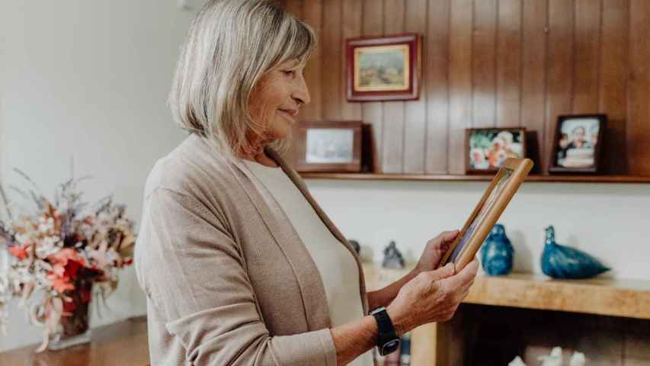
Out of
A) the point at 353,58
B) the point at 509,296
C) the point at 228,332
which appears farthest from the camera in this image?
the point at 353,58

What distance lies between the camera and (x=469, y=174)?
246 centimetres

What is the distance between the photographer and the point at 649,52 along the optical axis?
224 centimetres

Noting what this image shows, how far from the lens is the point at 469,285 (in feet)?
3.47

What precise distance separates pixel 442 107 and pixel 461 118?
10 cm

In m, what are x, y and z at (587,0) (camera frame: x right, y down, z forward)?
(1.01, -0.70, 2.33)

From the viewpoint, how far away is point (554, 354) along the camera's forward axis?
2.15 m

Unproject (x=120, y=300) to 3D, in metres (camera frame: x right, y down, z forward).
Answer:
(-0.82, 0.47, 2.48)

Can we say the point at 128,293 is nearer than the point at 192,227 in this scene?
No

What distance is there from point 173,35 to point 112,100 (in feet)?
1.59

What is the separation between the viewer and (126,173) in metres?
2.52

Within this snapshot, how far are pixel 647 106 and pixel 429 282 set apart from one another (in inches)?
64.8

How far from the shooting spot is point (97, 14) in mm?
2354

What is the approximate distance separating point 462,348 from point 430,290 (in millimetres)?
1650

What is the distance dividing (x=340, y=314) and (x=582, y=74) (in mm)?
1701

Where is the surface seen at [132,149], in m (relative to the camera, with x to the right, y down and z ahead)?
(-0.79, -0.14, 2.55)

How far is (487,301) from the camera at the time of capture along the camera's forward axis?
223cm

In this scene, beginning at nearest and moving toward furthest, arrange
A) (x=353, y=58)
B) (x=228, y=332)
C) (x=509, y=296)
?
(x=228, y=332)
(x=509, y=296)
(x=353, y=58)

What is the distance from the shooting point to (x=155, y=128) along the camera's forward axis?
2.67 m

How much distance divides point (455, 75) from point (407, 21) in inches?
12.7

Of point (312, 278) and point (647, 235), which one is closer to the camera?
point (312, 278)

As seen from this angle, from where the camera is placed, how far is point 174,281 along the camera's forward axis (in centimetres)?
92

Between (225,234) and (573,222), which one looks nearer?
(225,234)
